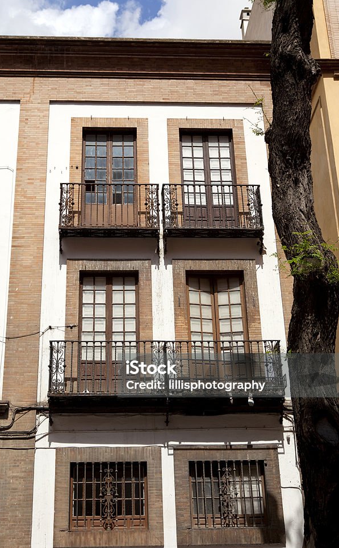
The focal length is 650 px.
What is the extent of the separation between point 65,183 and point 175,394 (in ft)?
16.2

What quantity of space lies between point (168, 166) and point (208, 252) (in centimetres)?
219

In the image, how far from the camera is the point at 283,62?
8.80 m

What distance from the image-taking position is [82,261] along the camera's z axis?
13.1 metres

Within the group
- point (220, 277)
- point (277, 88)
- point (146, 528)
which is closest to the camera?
point (277, 88)

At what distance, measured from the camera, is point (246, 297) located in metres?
13.0

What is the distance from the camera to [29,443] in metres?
11.7

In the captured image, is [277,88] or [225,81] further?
[225,81]

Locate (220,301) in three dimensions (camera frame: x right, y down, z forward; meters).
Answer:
(1.05, 0.57, 13.30)

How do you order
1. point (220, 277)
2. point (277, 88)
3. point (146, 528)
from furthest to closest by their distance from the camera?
point (220, 277), point (146, 528), point (277, 88)

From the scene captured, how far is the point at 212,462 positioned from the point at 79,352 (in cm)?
321

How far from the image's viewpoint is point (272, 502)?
1145cm

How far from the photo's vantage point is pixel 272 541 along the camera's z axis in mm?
11185

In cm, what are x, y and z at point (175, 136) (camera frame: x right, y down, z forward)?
(14, -306, 1435)

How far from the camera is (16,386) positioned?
12.0m

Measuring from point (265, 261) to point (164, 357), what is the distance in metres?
3.02

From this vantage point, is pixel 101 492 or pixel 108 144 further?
pixel 108 144

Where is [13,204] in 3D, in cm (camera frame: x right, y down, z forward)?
(-326, -144, 1349)

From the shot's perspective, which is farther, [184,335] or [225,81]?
[225,81]

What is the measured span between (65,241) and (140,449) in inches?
175

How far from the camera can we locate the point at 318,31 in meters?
16.0

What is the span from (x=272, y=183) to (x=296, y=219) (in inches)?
29.5

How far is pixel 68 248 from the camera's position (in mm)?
13197
